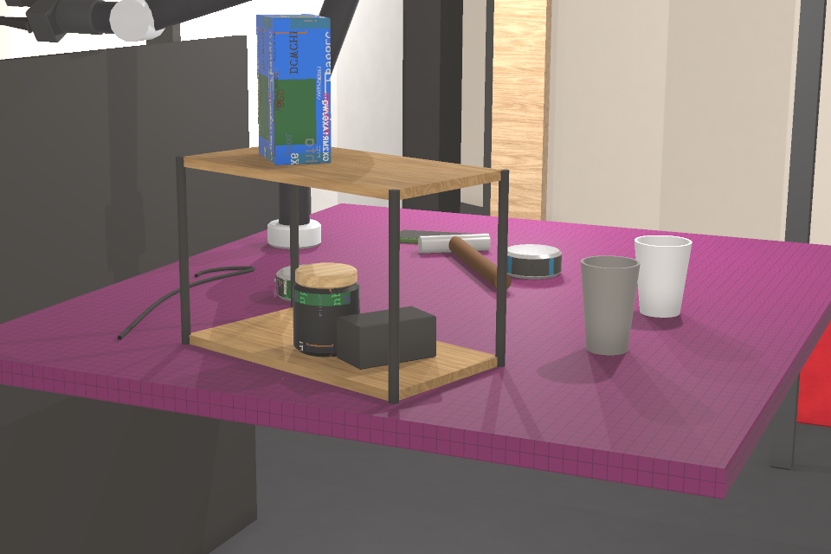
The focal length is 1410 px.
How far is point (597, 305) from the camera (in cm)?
163.0
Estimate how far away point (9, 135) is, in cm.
204.7
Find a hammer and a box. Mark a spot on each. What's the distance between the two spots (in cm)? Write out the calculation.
Hammer: at (464, 252), depth ~ 210.0 cm
Box: at (293, 88), depth ~ 156.1 cm
Difference in the image plane ~ 27.0 cm
Depth difference = 210.0 - 156.1 = 53.9 cm
Distance = sqrt(difference in the image plane**2 + depth difference**2) = sqrt(27.0**2 + 53.9**2) = 60.3 cm
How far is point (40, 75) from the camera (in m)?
2.10
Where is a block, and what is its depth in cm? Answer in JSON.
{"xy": [371, 337], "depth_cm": 154.3}
